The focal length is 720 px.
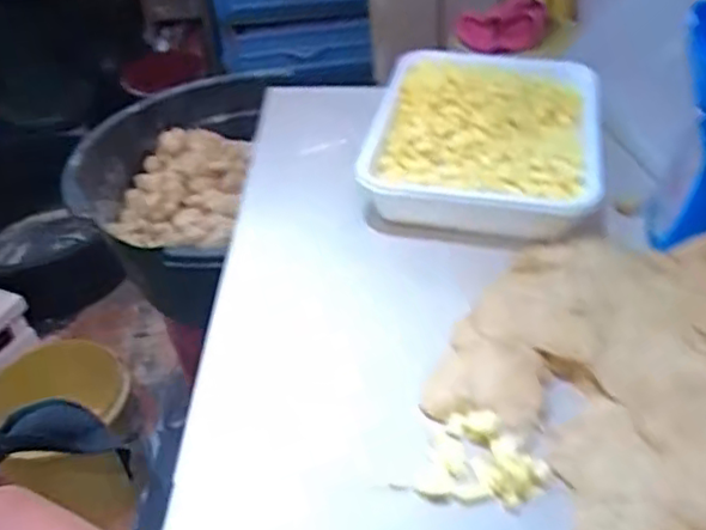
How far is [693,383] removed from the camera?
1.675 feet

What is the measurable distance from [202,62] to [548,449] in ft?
7.017

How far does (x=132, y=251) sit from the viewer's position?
1139 millimetres

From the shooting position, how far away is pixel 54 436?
35.7 centimetres

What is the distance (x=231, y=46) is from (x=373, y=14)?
51.8 cm

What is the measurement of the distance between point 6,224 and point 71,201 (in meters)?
1.501

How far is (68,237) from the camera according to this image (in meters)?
2.473

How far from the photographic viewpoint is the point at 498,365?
1.806 feet

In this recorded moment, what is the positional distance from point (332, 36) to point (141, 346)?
1.168 m

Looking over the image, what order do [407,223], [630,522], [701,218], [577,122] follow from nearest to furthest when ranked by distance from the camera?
[630,522], [701,218], [407,223], [577,122]

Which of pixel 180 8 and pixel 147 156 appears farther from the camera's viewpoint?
pixel 180 8

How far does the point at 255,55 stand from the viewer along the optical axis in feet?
7.859

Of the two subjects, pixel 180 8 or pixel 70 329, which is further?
pixel 180 8

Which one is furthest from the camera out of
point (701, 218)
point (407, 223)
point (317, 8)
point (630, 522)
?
point (317, 8)

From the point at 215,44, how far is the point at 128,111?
38.13 inches

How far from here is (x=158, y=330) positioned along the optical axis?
6.886ft

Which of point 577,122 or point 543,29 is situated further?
point 543,29

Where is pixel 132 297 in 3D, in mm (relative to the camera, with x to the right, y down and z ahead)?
(-654, 96, 2128)

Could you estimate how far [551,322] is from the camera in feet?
1.880

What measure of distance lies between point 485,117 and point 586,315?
323 millimetres

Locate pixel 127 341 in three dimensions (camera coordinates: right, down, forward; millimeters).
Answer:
(-647, 220, 2058)

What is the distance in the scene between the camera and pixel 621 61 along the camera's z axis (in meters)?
0.822

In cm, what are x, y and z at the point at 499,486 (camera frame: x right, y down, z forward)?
(9.9, 15.0, 48.6)
